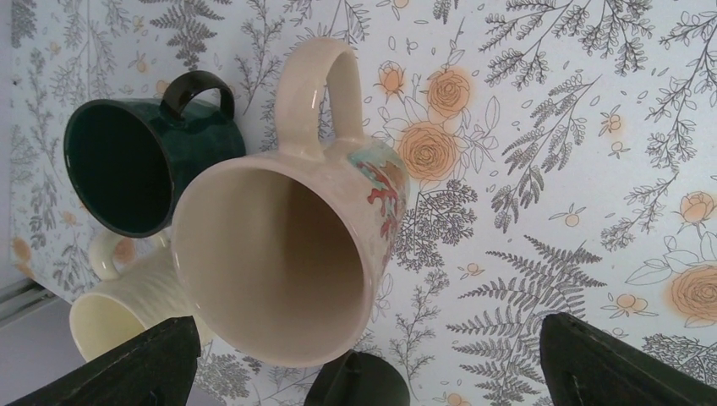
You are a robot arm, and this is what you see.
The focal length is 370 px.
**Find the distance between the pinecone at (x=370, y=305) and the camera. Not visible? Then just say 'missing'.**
missing

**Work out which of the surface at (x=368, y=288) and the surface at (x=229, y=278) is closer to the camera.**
the surface at (x=368, y=288)

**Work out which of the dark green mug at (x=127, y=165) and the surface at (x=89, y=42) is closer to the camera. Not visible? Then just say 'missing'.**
the dark green mug at (x=127, y=165)

